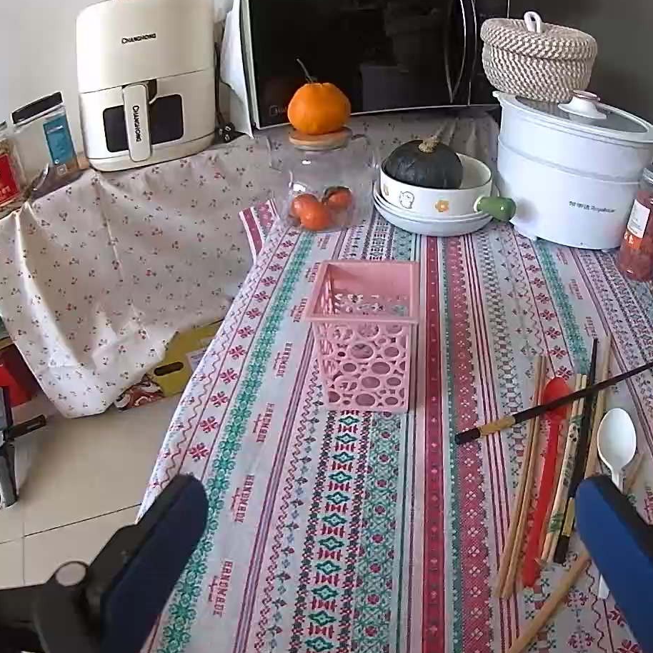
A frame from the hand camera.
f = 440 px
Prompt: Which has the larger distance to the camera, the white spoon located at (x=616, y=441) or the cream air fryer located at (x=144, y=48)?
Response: Comparing the white spoon located at (x=616, y=441) with the cream air fryer located at (x=144, y=48), the object at greater depth is the cream air fryer.

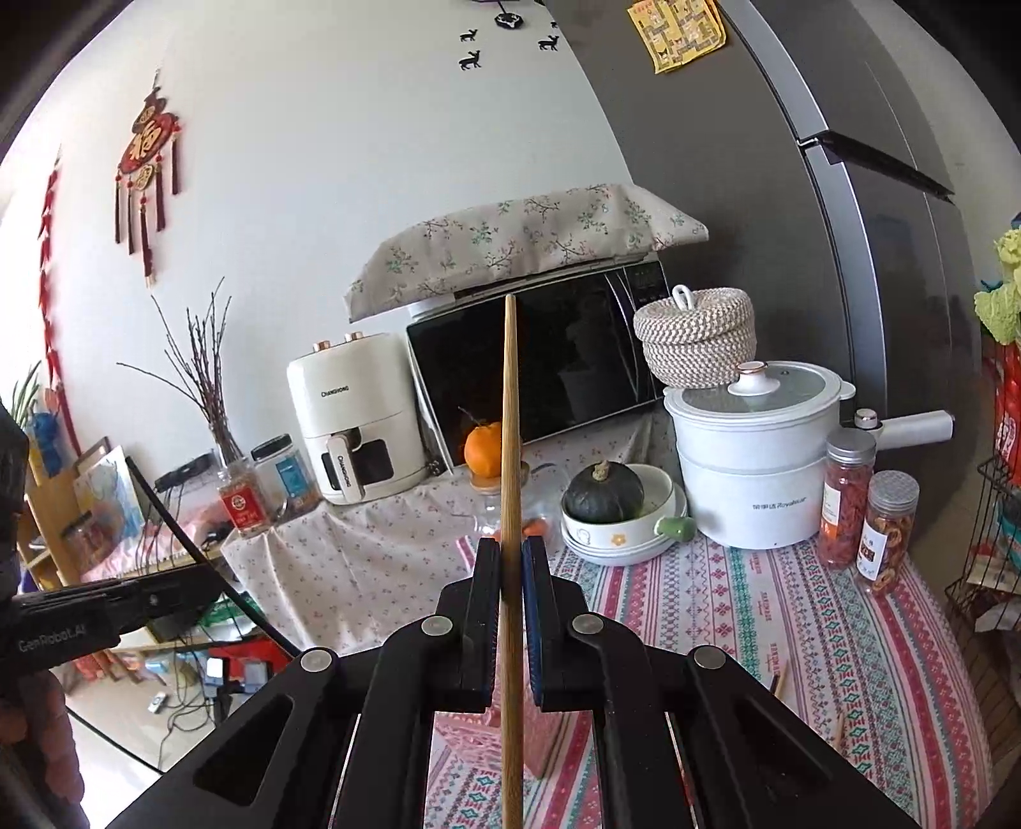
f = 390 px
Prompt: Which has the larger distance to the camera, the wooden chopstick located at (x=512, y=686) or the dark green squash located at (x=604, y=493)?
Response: Comparing the wooden chopstick located at (x=512, y=686) with the dark green squash located at (x=604, y=493), the object at greater depth is the dark green squash.

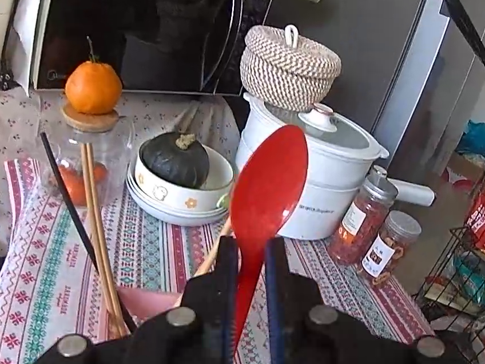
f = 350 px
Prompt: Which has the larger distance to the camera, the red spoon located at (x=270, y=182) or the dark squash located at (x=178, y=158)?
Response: Comparing the red spoon located at (x=270, y=182) with the dark squash located at (x=178, y=158), the object at greater depth is the dark squash.

